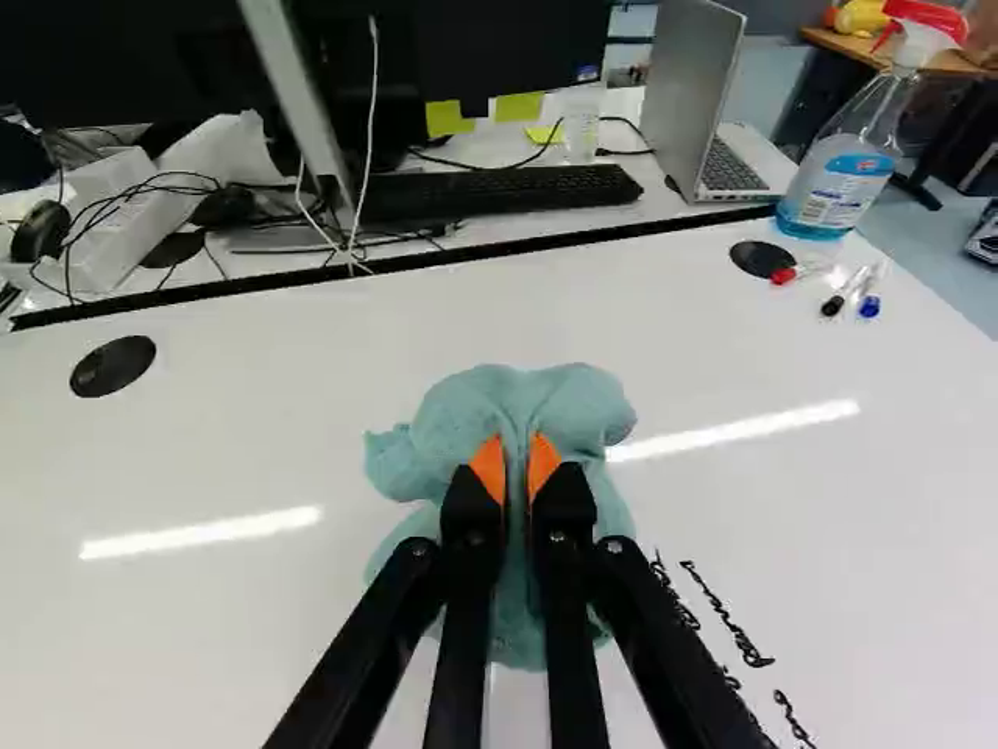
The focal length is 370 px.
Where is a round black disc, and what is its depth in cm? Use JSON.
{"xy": [763, 259], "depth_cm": 52.1}
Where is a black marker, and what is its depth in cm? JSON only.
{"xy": [835, 305], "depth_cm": 45.3}
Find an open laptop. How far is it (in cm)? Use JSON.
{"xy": [697, 110], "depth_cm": 54.1}
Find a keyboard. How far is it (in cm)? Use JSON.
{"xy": [499, 191], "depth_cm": 57.4}
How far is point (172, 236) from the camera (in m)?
0.55
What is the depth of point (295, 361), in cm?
41.5
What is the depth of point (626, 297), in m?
0.48
